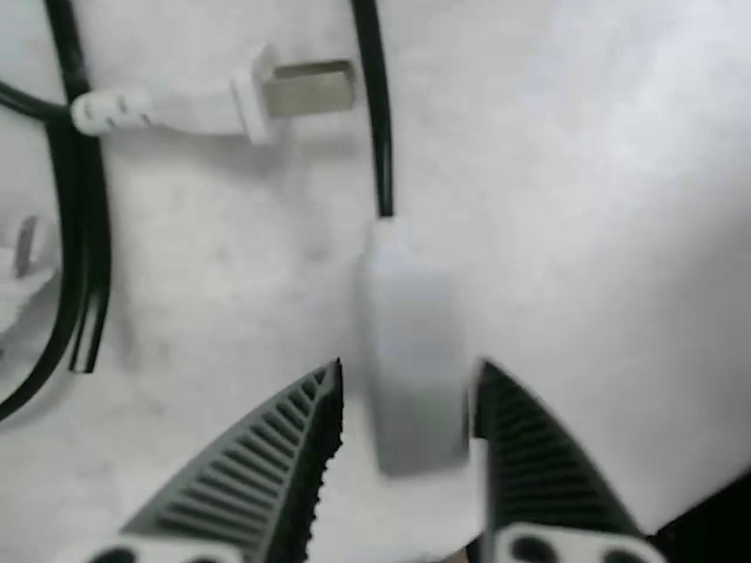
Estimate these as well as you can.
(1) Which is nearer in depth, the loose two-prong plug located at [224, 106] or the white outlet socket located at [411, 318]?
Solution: the loose two-prong plug
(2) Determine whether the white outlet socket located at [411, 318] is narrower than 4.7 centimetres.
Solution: yep
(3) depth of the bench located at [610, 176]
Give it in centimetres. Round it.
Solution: about 12 centimetres
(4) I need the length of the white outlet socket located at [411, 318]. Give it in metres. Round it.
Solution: about 0.06 metres
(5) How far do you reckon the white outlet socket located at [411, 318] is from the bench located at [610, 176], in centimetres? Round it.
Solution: about 5 centimetres
